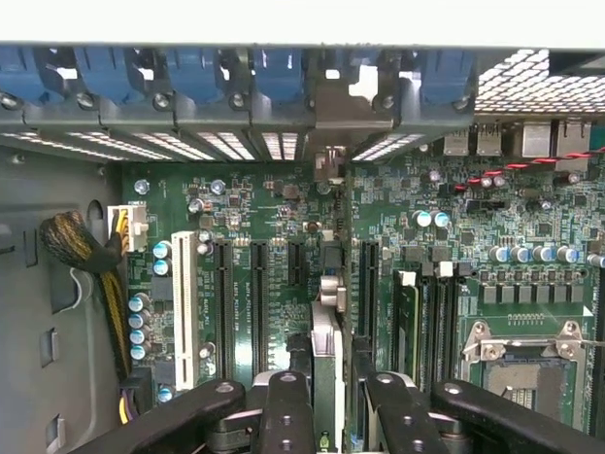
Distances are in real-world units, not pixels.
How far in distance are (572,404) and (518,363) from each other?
46 mm

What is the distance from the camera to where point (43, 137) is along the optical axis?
119 mm

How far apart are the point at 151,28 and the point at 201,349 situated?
18.4 cm

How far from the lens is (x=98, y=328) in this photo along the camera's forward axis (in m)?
0.196

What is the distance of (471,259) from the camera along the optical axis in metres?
0.220

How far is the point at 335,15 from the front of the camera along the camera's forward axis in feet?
0.205

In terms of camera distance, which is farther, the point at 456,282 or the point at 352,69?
the point at 456,282

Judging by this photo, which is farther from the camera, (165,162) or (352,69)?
(165,162)

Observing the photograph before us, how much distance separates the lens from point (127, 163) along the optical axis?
0.209 m

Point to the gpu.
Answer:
(325, 358)

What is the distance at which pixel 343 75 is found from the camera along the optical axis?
0.101 meters

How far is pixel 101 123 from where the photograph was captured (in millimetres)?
104

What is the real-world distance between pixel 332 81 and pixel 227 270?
0.136m

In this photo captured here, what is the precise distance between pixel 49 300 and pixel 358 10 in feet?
0.532

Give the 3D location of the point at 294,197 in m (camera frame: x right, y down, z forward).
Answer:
(-0.004, -0.016, 0.213)

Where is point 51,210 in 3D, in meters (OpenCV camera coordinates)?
(-0.105, -0.007, 0.159)

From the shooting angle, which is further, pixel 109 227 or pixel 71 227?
pixel 109 227

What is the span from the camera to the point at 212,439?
9.2 centimetres

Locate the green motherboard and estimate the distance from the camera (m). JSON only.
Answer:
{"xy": [287, 237], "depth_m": 0.216}
